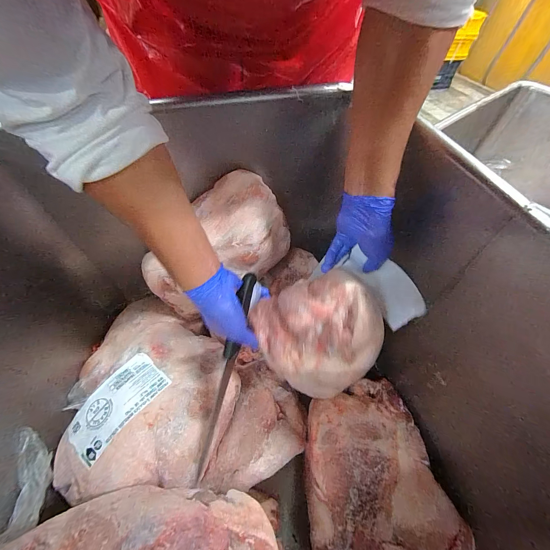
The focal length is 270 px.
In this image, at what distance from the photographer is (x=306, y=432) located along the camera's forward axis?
52.1cm

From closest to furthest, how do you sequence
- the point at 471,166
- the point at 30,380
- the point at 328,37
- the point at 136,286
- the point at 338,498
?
the point at 471,166
the point at 328,37
the point at 338,498
the point at 30,380
the point at 136,286

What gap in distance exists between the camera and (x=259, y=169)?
53.1 cm

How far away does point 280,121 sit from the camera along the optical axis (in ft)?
1.605

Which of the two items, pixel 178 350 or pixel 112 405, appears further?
pixel 178 350

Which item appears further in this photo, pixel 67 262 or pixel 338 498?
pixel 67 262

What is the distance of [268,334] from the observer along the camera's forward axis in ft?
1.393

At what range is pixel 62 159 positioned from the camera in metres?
0.253

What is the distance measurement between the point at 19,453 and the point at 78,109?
0.502 meters

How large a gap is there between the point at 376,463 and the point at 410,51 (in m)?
0.589

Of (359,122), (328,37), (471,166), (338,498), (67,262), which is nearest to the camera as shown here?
(471,166)

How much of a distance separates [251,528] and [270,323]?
26.3 cm

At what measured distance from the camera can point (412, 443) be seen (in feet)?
1.565

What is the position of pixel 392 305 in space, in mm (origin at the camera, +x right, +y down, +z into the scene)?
(209, 55, 473)

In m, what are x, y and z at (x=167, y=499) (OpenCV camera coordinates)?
(-0.147, 0.308, 0.365)

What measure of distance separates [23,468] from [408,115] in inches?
28.86

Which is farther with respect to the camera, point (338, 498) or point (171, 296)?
point (171, 296)

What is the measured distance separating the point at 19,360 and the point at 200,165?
0.472m

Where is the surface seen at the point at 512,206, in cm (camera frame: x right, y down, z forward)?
(23.7, -6.8, 26.6)

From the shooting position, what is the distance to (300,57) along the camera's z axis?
15.97 inches

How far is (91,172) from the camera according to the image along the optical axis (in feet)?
0.848

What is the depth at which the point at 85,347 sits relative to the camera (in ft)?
1.960

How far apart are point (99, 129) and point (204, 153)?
26.2cm
